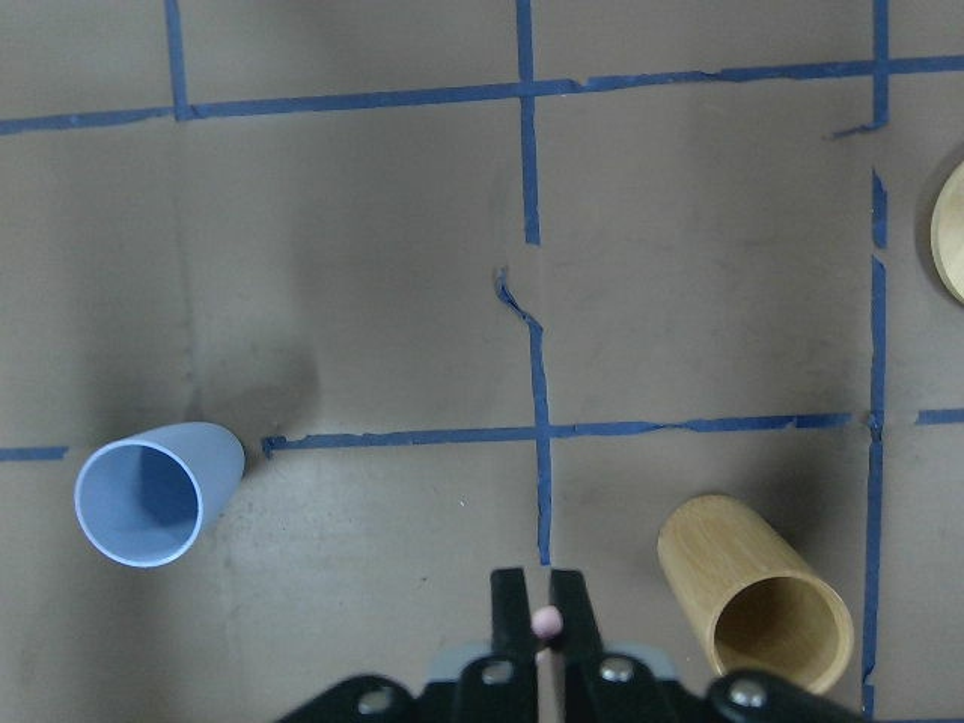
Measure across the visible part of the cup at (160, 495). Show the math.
Physical size: about 10.7 cm
Opposite edges: (80, 522), (243, 468)
Apparent size = sqrt((243 - 80)^2 + (522 - 468)^2) = 172 px
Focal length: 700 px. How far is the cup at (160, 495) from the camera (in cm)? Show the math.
Depth = focal length * physical size / apparent size = 700 * 10.7 / 172 = 43.5 cm
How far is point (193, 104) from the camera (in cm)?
48.4
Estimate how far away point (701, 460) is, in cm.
50.2
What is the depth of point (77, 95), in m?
0.487
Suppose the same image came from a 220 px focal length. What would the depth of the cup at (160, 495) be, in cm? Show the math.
Depth = focal length * physical size / apparent size = 220 * 10.7 / 172 = 13.7 cm
